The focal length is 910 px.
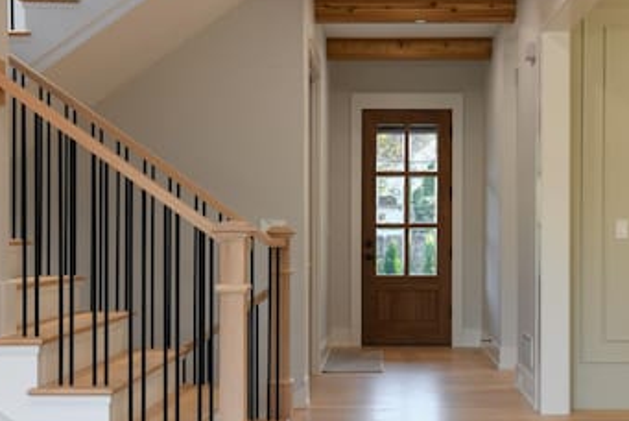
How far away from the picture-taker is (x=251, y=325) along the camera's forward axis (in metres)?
5.14

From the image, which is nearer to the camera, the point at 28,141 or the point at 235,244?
the point at 235,244

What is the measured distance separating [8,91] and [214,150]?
7.84 ft

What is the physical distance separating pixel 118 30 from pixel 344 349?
4439 millimetres

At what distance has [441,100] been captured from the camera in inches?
350

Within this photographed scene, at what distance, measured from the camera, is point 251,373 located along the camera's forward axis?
5111 mm

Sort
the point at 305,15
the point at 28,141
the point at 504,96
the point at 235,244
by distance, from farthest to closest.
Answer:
1. the point at 504,96
2. the point at 305,15
3. the point at 28,141
4. the point at 235,244

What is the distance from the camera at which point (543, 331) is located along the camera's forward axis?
17.6 feet

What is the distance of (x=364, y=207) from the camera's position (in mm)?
8879

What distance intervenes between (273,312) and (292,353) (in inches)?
30.6

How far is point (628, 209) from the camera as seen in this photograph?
215 inches

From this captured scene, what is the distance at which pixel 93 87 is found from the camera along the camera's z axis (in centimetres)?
546

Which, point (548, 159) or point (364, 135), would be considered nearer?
point (548, 159)

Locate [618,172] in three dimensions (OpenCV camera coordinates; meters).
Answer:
(1.84, -0.23, 5.46)

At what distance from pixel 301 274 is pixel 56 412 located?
2752 millimetres

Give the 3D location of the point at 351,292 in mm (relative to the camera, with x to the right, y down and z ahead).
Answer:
(363, 807, 8882)

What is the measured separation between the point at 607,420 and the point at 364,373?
2.29 m

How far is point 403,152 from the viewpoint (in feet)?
29.2

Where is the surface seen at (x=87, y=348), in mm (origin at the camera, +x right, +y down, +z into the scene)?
(-933, 566, 3734)

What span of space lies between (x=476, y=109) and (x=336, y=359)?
2.86 meters

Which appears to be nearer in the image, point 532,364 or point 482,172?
point 532,364

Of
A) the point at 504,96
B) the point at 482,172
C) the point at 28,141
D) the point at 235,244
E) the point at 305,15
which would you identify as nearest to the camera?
the point at 235,244

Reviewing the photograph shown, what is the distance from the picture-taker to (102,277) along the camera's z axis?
5296 millimetres
